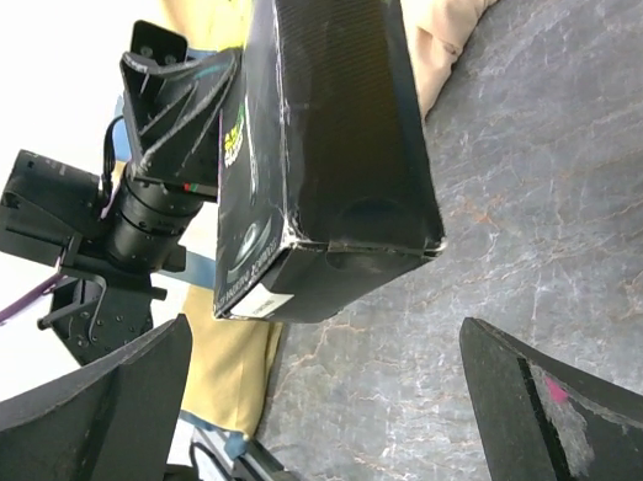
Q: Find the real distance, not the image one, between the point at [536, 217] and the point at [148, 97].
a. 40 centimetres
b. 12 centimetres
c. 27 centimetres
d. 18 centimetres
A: c
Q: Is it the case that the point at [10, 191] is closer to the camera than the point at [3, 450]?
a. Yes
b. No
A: b
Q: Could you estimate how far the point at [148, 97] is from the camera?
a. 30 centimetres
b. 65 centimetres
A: a
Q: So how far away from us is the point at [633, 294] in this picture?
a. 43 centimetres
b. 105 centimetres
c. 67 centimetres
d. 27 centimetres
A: d
